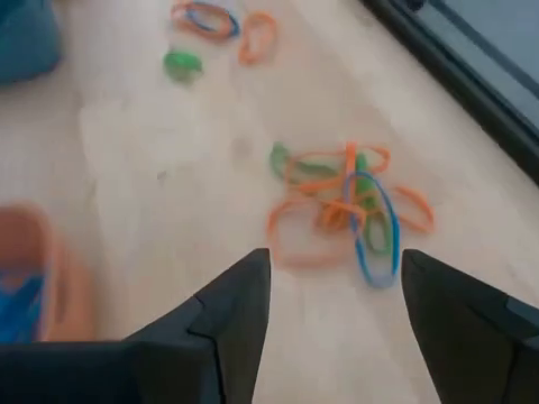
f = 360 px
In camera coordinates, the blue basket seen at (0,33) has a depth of 30 centimeters.
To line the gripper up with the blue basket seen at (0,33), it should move 26 centimeters left and 8 centimeters up.
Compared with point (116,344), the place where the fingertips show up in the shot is higher.
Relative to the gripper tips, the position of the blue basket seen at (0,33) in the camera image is higher.
